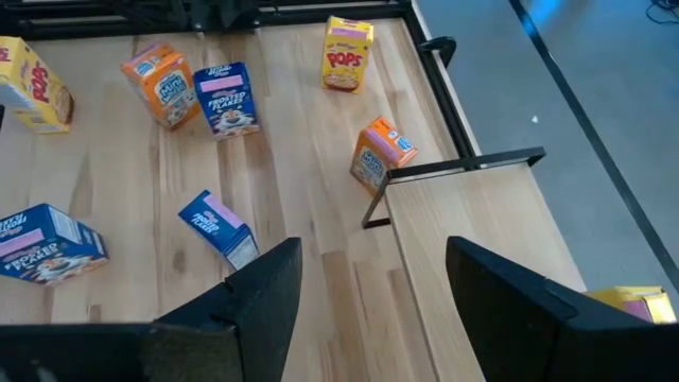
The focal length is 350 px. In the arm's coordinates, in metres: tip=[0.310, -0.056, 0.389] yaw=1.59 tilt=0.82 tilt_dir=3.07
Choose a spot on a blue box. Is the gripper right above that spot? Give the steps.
Blue box: at (206, 215)
Going straight down, the gripper lands at: (323, 335)
Gap right in the image: about -0.143 m
Gap up in the image: about 0.116 m
Image right, in the arm's axes = (cos(yaw), sin(yaw)) = (cos(1.59), sin(1.59)) = (-0.019, 1.000)
Image up, in the arm's axes = (-sin(yaw), cos(yaw)) = (-1.000, -0.019)
Move = gap right * image right + gap up * image up = -0.143 * (-0.019, 1.000) + 0.116 * (-1.000, -0.019) = (-0.113, -0.145) m
Goal = tip + move = (0.310, -0.056) + (-0.113, -0.145) = (0.197, -0.201) m
Distance to move = sqrt((-0.113)^2 + (-0.145)^2) = 0.184 m
Lined up (within 0.02 m)? 0.184 >= 0.02, so no
